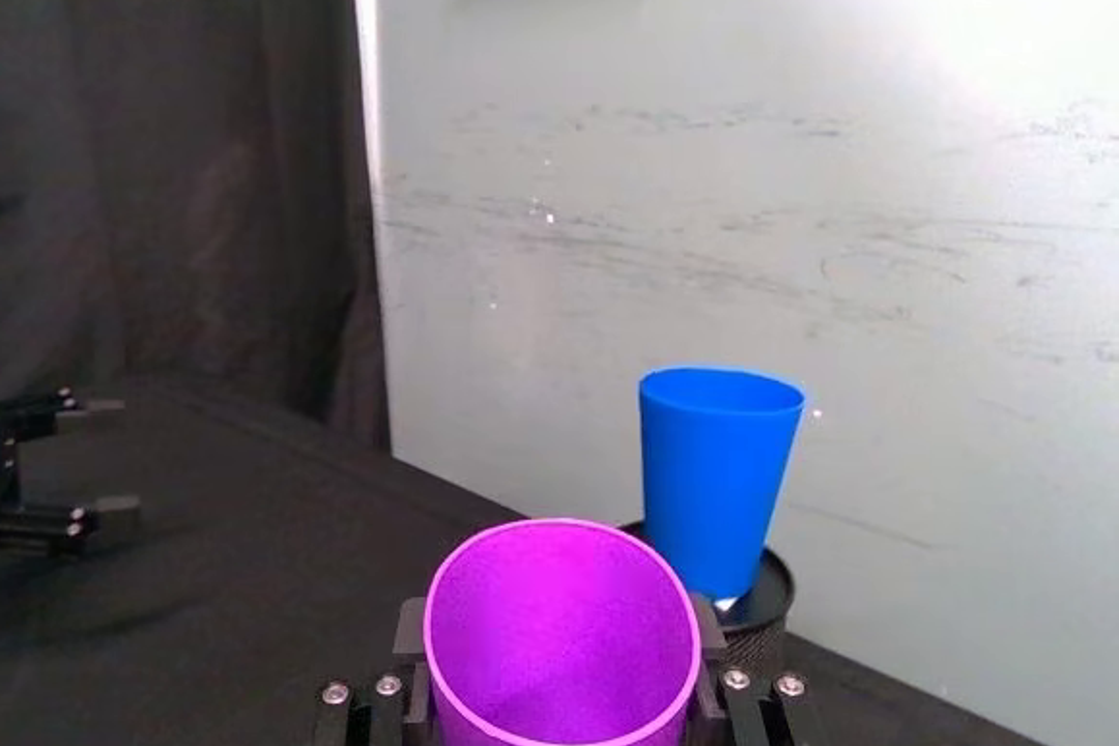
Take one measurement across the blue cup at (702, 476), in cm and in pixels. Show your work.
Actual size ≈ 5.1 cm
Endpoints: (643, 460), (775, 497)
Apparent size = √((775 − 643)² + (497 − 460)²) = 137 px
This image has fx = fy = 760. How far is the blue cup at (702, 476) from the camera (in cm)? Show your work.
Distance = focal length × actual size / apparent size = 760 × 5.1 / 137 = 28.3 cm
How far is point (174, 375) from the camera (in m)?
0.872
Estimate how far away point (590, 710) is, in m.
0.172
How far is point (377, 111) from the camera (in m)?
1.021
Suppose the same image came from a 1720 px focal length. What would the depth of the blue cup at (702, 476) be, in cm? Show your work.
Distance = focal length × actual size / apparent size = 1720 × 5.1 / 137 = 64.0 cm
